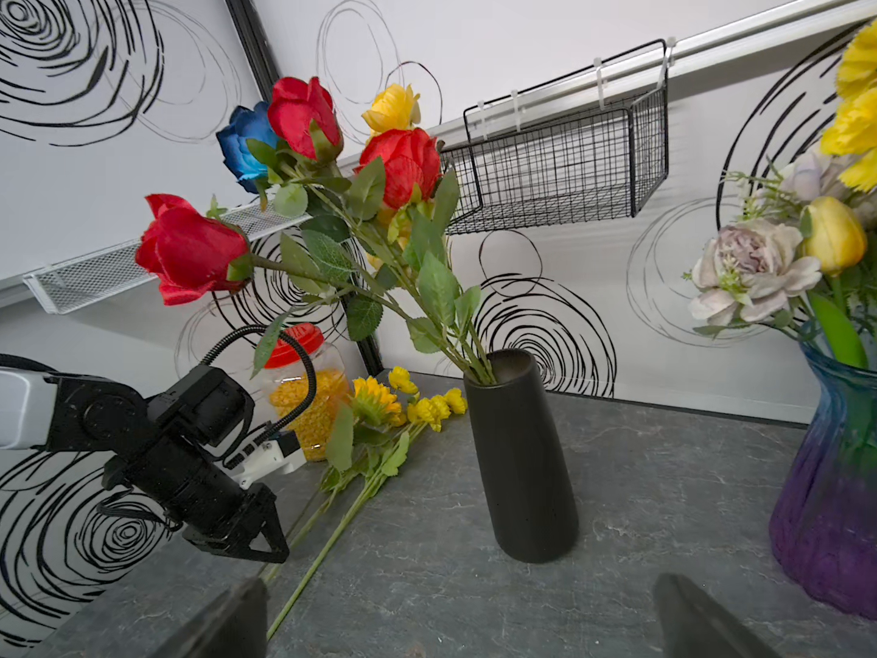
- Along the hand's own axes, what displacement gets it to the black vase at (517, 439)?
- 4.9 centimeters right, 14.4 centimeters down, 25.2 centimeters forward
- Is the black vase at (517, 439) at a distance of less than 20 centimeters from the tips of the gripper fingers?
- No
